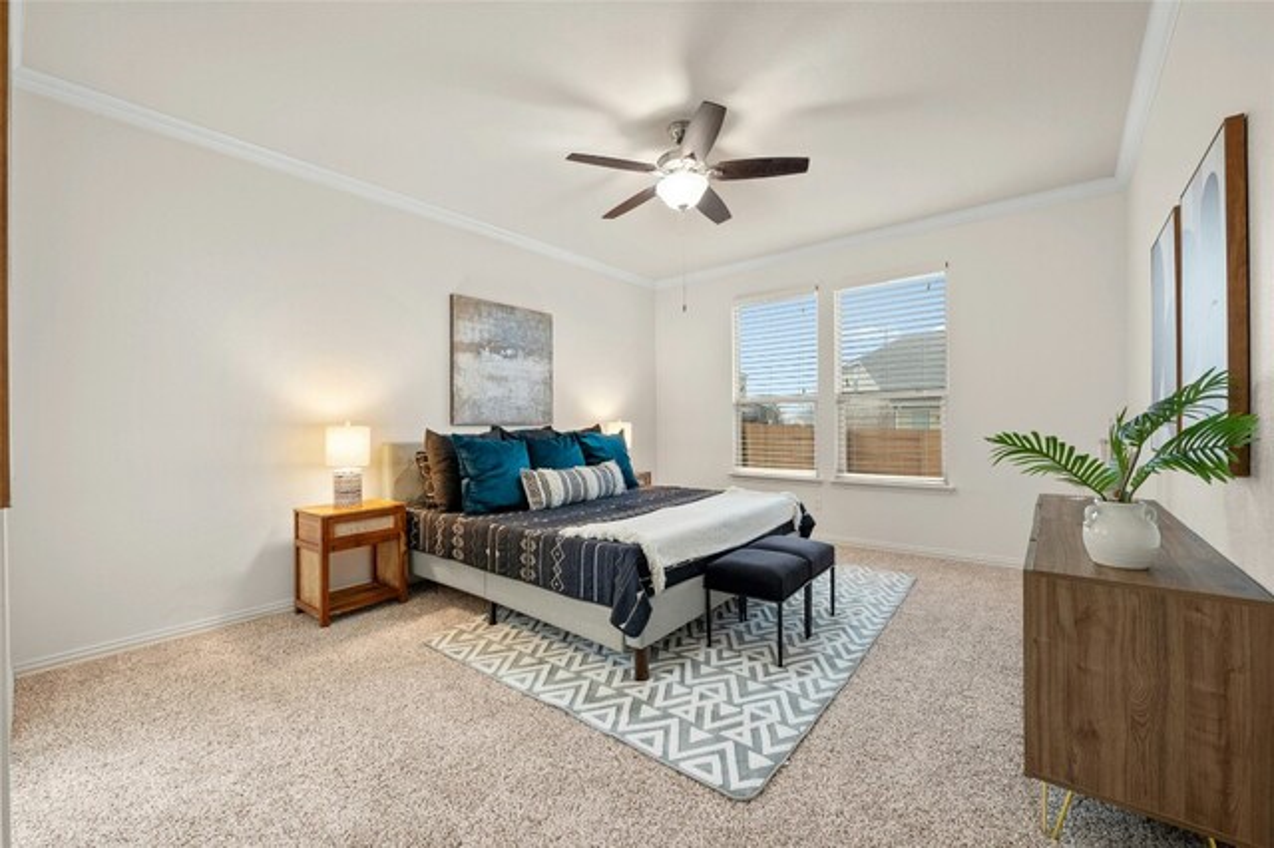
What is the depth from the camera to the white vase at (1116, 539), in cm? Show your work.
Edges: (1081, 534), (1160, 534)
Actual size across the view ≈ 20.8 cm
Apparent size = 1160 − 1081 = 79 px
Focal length ≈ 550 px
Distance = focal length × actual size / apparent size = 550 × 20.8 / 79 = 144.8 cm
